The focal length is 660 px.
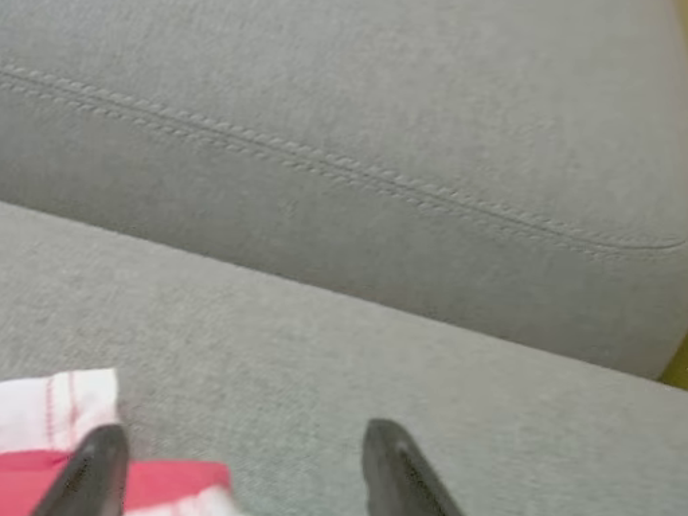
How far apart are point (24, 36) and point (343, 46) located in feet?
0.52

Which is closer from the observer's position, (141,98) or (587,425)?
(587,425)

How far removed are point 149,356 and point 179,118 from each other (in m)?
0.17

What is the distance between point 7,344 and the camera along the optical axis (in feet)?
0.57

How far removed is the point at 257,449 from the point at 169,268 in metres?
0.08

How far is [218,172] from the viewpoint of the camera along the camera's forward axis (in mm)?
325

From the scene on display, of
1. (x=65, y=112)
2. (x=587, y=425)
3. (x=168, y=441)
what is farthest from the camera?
(x=65, y=112)

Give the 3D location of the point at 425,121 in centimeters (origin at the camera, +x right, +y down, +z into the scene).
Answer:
(3.8, -6.4, 35.1)

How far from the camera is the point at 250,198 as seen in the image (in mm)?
328

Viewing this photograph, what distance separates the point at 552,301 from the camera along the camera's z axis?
1.150 ft

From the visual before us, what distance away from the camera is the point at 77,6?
33.9 centimetres

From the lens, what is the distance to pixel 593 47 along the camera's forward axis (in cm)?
44.0

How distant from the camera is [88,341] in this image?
0.18 metres

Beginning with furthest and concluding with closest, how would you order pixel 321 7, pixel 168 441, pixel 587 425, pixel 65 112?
pixel 321 7, pixel 65 112, pixel 587 425, pixel 168 441

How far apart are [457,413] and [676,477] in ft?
0.24

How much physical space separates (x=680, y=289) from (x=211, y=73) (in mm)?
261

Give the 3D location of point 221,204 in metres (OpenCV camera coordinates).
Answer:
(-0.060, -0.026, 0.328)

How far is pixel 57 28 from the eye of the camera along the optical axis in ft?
1.08

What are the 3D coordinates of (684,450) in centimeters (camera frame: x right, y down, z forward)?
(11.3, 6.5, 23.0)

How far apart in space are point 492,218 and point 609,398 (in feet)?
0.39

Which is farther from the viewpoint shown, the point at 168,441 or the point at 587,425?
the point at 587,425

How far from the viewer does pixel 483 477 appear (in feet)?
0.63
